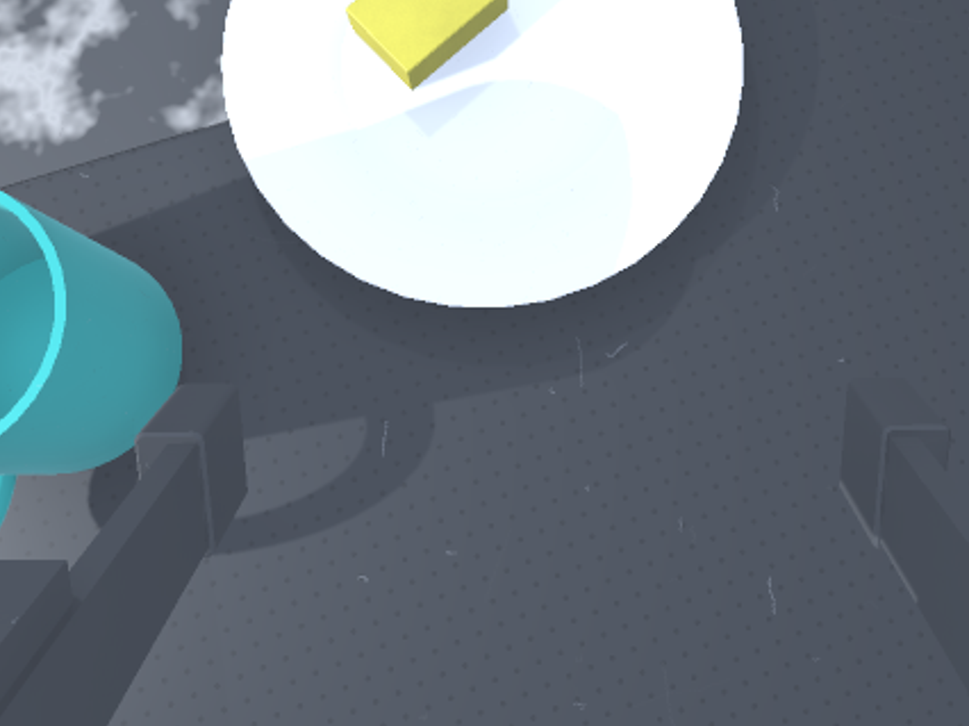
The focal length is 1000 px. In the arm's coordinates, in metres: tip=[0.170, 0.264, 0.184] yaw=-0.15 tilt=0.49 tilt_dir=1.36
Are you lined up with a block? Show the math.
Block: pixel (428, 7)
Spot straight below the gripper: (523, 453)
Offset right in the image ≈ -0.036 m
Offset up in the image ≈ 0.164 m
Image right, in the arm's axes = (cos(yaw), sin(yaw)) = (cos(-0.15), sin(-0.15)) = (0.989, -0.149)
Image up, in the arm's axes = (-sin(yaw), cos(yaw)) = (0.149, 0.989)
Move = offset right · image right + offset up · image up = -0.036 · (0.989, -0.149) + 0.164 · (0.149, 0.989) = (-0.011, 0.168) m
Target = tip + move = (0.170, 0.264) + (-0.011, 0.168) = (0.159, 0.432) m
Distance to move = √((-0.011)² + 0.168²) = 0.168 m
Lined up (within 0.02 m)? 0.168 ≥ 0.02, so no
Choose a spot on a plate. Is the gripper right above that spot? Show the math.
Plate: pixel (515, 112)
Spot straight below the gripper: (523, 453)
Offset right in the image ≈ -0.003 m
Offset up in the image ≈ 0.129 m
Image right, in the arm's axes = (cos(yaw), sin(yaw)) = (cos(-0.15), sin(-0.15)) = (0.989, -0.149)
Image up, in the arm's axes = (-sin(yaw), cos(yaw)) = (0.149, 0.989)
Move = offset right · image right + offset up · image up = -0.003 · (0.989, -0.149) + 0.129 · (0.149, 0.989) = (0.016, 0.128) m
Target = tip + move = (0.170, 0.264) + (0.016, 0.128) = (0.186, 0.392) m
Distance to move = √(0.016² + 0.128²) = 0.129 m
Lined up (within 0.02 m)? 0.129 ≥ 0.02, so no
